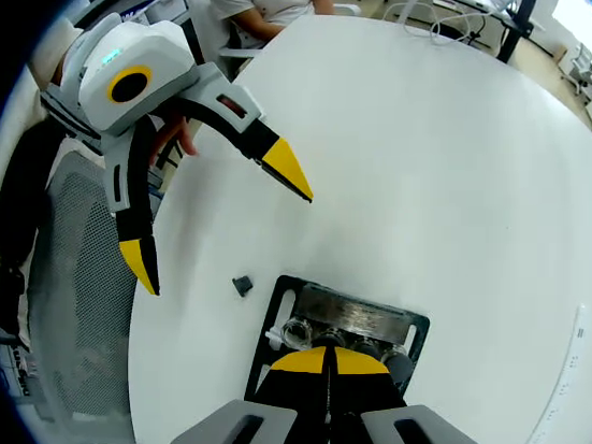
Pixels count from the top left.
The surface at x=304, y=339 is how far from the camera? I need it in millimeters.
128 millimeters
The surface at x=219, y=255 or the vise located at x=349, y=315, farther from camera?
The surface at x=219, y=255
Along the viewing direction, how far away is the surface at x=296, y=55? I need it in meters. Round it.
0.29 meters
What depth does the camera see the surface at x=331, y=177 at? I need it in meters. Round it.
0.21 meters
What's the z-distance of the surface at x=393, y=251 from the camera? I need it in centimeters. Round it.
18 centimeters
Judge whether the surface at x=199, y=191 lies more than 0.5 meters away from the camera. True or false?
False
